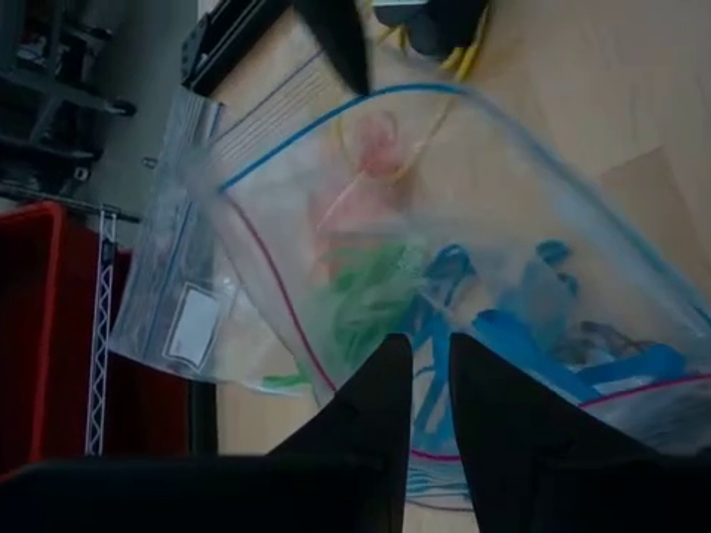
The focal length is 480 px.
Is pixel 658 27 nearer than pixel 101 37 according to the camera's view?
Yes

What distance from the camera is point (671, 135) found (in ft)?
0.641

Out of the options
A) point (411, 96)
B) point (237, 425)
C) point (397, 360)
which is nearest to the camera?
point (397, 360)

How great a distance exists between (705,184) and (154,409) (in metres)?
1.165

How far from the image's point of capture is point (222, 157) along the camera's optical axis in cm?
26.6

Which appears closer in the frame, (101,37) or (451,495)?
(451,495)

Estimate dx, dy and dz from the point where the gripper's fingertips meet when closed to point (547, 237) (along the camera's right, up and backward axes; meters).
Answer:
(0.076, 0.034, -0.121)

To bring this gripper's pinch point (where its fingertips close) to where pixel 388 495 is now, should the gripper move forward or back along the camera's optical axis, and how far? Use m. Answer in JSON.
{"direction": "back", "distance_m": 0.051}

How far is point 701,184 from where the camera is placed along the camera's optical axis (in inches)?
7.26

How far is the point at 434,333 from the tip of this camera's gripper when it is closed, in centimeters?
15.7

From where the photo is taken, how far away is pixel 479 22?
277 millimetres

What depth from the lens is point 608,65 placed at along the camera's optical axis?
8.71 inches

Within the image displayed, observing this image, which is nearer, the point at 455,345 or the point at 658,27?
the point at 455,345

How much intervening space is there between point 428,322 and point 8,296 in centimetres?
113.5

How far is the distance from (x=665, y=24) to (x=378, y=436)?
0.236 meters

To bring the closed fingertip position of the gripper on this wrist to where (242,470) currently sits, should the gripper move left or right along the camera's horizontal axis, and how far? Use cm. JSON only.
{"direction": "left", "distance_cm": 2.7}

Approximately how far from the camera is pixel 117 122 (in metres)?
3.131

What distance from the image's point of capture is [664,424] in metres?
0.178

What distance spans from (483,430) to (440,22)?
27.3 centimetres

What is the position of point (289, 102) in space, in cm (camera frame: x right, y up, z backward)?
(-5.7, 14.3, -42.6)

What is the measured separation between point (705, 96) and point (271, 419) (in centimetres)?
33.5

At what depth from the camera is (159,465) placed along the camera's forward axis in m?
0.036

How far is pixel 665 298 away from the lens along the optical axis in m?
0.187

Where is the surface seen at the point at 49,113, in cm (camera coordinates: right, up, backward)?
(-185.4, 93.2, -304.6)

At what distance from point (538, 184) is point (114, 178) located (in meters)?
3.199

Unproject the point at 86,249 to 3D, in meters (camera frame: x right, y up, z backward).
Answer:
(-0.584, 0.037, -1.087)

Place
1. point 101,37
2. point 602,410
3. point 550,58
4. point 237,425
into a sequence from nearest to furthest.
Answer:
point 602,410, point 550,58, point 237,425, point 101,37
